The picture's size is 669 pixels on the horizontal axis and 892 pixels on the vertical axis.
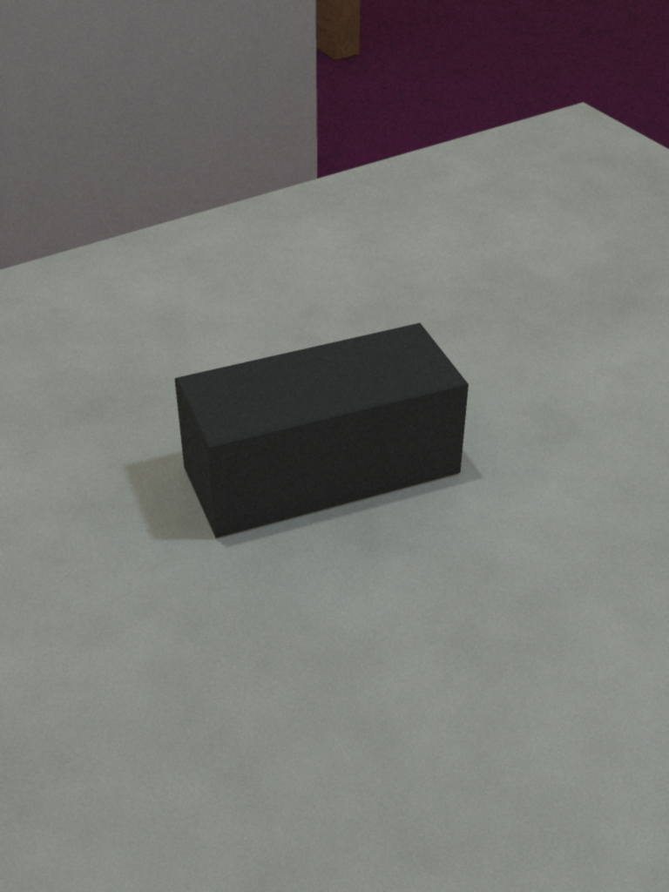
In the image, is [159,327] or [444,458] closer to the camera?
[444,458]

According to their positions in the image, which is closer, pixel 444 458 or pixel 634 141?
pixel 444 458

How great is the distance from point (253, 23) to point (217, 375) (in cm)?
118.8

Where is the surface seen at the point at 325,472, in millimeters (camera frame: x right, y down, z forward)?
(-4, 10, 459)

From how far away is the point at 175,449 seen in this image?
0.501 meters

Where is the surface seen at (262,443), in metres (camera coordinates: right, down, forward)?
(-0.027, -0.001, 0.438)

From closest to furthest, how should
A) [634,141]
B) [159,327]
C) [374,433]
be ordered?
[374,433] → [159,327] → [634,141]

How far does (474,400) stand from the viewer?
52.7 centimetres

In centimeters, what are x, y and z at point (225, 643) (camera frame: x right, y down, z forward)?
(-3.9, 7.0, 42.0)

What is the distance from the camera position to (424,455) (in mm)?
474

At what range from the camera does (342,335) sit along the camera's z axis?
1.852 ft

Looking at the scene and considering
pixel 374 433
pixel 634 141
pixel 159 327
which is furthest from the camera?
pixel 634 141

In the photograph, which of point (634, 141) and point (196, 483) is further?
point (634, 141)

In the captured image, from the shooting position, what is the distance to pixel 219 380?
45.9cm

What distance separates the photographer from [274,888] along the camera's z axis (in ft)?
1.144

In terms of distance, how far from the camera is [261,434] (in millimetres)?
435

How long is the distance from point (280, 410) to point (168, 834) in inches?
6.23

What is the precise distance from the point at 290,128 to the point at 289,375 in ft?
4.134

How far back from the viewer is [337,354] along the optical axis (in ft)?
1.549

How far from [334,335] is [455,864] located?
0.277 metres

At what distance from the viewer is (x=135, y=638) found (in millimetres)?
421

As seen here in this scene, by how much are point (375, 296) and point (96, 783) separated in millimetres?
297

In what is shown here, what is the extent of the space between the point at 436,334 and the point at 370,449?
0.123 m
